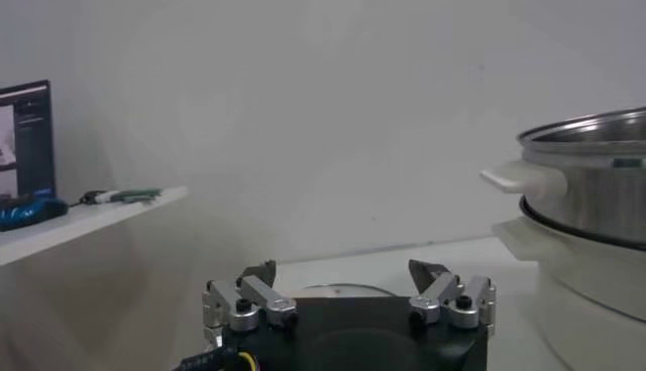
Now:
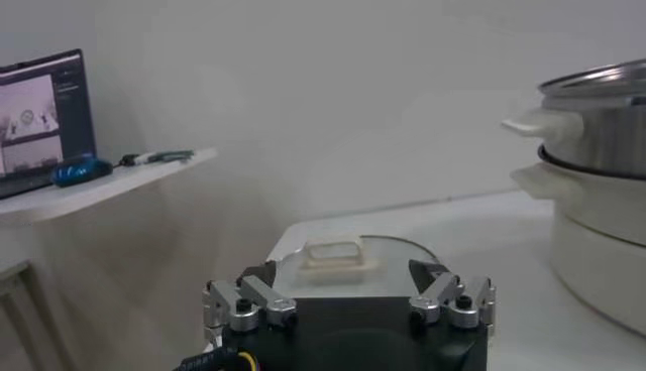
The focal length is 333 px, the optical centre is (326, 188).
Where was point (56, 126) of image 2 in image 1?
[12, 159]
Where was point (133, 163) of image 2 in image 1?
[95, 202]
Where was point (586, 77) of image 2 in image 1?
[565, 127]
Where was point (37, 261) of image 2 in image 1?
out of view
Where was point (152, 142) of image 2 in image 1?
[121, 178]
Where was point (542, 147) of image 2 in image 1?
[523, 200]
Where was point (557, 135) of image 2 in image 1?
[540, 192]
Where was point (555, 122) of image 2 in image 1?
[538, 179]
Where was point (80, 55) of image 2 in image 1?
[47, 87]
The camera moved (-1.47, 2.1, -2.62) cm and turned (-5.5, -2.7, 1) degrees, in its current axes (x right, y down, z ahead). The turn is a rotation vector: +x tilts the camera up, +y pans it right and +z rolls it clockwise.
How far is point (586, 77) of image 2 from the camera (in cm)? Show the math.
Match in image 1: (565, 127)
Lens distortion: small
Without the rotation = (565, 127) rotated by (5.5, 2.7, -1) degrees = (594, 86)
Shift in y = 86 - 77 = 9 px, too small to triangulate
Estimated depth ≈ 39.2 cm
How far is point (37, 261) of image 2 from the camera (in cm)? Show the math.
Match in image 1: out of view, so can't triangulate
Estimated depth ≈ 93.5 cm
